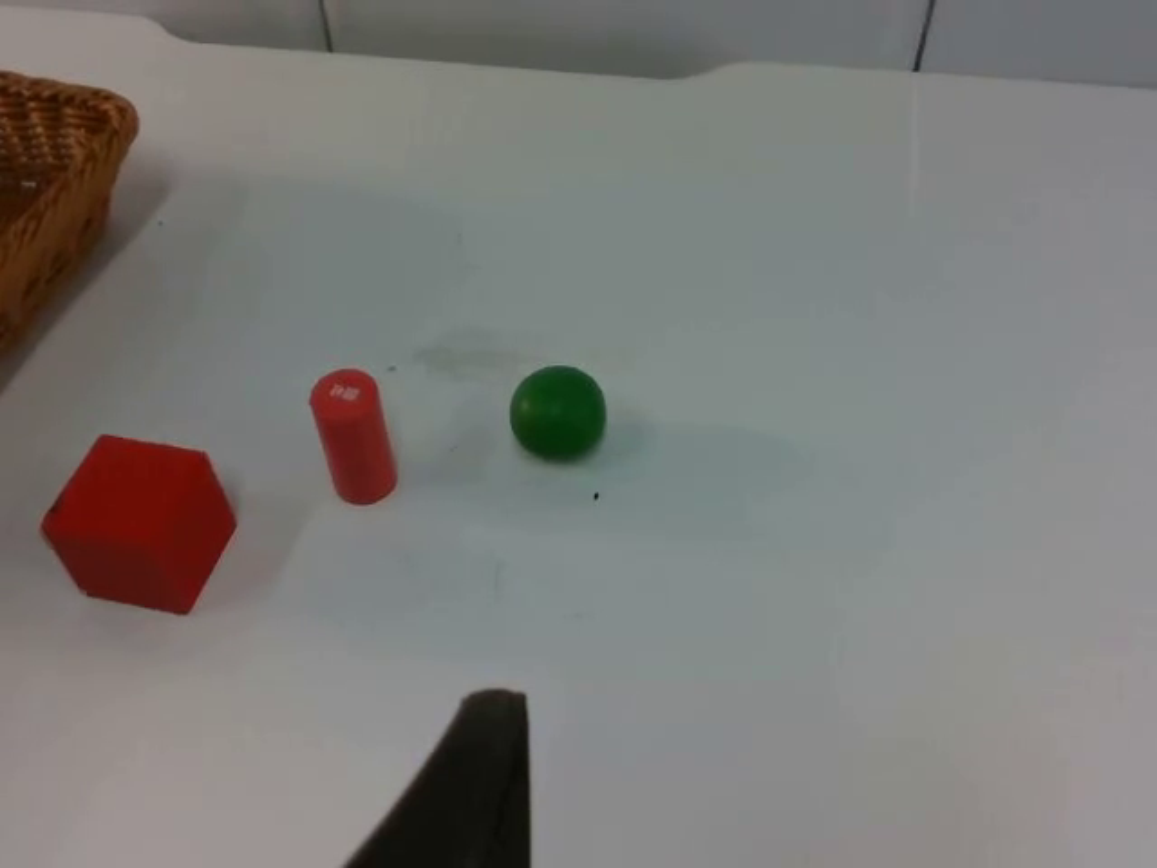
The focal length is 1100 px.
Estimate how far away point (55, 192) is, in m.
0.526
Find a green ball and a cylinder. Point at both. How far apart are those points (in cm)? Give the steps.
Green ball: at (555, 405), depth ≈ 48.1 cm
Cylinder: at (344, 398), depth ≈ 45.0 cm
Difference in the image plane ≈ 8.6 cm
Depth difference = 48.1 - 45.0 = 3.1 cm
Distance = sqrt(difference in the image plane^2 + depth difference^2) = sqrt(8.6^2 + 3.1^2) = 9.1 cm
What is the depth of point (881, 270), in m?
0.590
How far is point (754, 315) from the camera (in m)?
0.568
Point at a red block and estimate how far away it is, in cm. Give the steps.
Pixel: (138, 525)
Opposite edges: (99, 598), (179, 448)
Size in pixels = sqrt((179 - 99)^2 + (598 - 448)^2) = 170 px
Actual size ≈ 7.1 cm
Distance = focal length * actual size / size in pixels = 1100 * 7.1 / 170 = 45.9 cm
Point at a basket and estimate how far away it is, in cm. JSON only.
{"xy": [65, 134], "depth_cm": 59.8}
